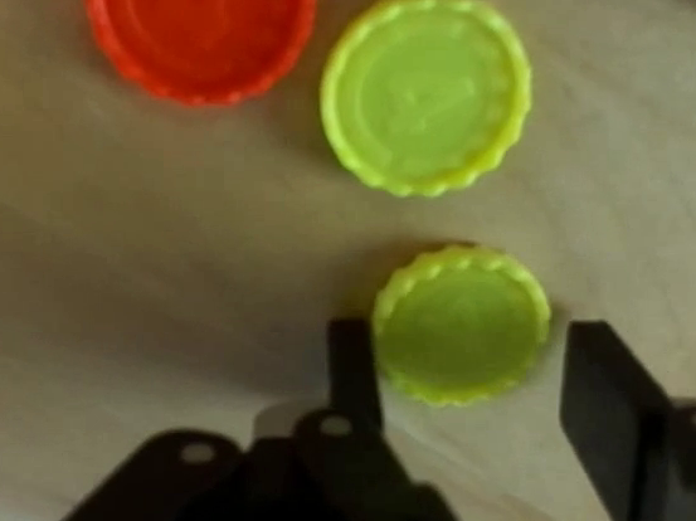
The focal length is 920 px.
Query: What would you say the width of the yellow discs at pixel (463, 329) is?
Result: 3.2 centimeters
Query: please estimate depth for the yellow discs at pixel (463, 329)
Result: I'd say 16.5 centimeters.
